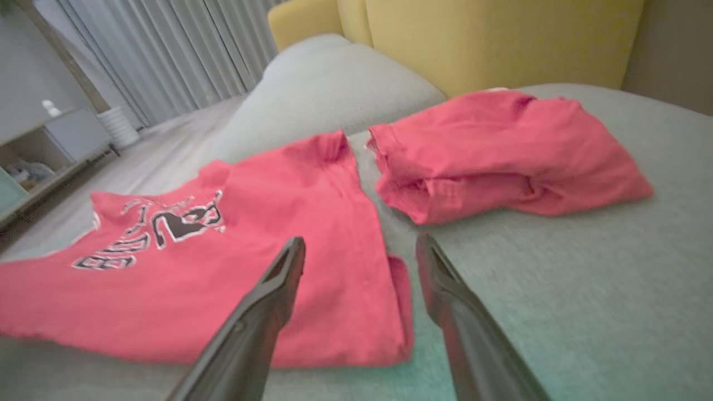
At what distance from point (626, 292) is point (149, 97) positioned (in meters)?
4.199

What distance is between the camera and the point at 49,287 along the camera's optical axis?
0.200 metres

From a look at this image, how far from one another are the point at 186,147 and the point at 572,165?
7.892ft

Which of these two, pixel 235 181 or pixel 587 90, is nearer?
pixel 235 181

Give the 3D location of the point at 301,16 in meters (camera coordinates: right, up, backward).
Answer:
(-0.455, 1.698, -2.217)

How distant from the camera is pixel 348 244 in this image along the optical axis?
0.169 meters

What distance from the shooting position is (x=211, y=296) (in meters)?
0.175

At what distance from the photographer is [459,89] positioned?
545mm

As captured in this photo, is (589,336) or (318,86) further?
(318,86)

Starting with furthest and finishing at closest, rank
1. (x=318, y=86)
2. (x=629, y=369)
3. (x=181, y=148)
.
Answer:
(x=181, y=148) → (x=318, y=86) → (x=629, y=369)

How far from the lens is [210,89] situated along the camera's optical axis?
10.390 ft

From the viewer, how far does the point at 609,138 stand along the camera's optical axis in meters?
0.172

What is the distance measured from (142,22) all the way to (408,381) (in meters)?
4.052

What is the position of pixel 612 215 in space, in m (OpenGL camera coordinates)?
(0.158, 0.005, -0.165)

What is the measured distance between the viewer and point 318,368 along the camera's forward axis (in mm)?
143

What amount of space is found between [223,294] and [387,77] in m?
0.633

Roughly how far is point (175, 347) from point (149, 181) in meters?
1.932

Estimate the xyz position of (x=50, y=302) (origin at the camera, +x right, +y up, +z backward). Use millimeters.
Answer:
(-217, -56, -184)

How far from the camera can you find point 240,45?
295.9cm

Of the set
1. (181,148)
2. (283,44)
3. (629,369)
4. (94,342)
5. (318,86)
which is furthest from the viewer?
(283,44)

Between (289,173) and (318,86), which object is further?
(318,86)

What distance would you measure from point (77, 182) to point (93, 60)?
1.645m

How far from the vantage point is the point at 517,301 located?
0.141m
